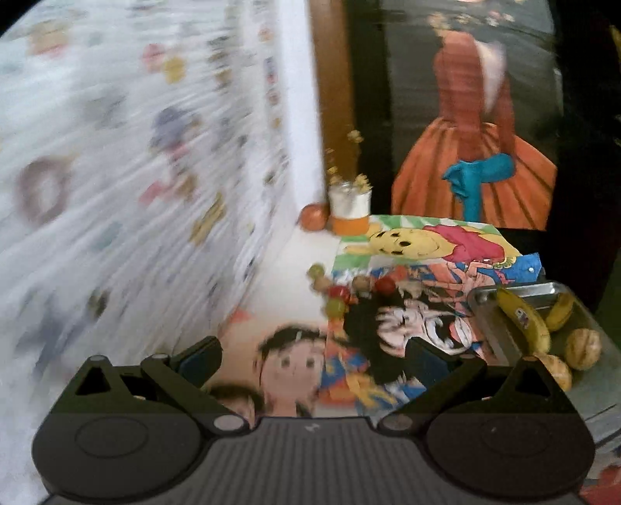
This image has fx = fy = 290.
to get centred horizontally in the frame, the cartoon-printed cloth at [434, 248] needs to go left.
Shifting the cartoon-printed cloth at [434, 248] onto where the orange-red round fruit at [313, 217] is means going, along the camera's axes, 9.1 in to the left, 2.8 in up and 3.6 in forward.
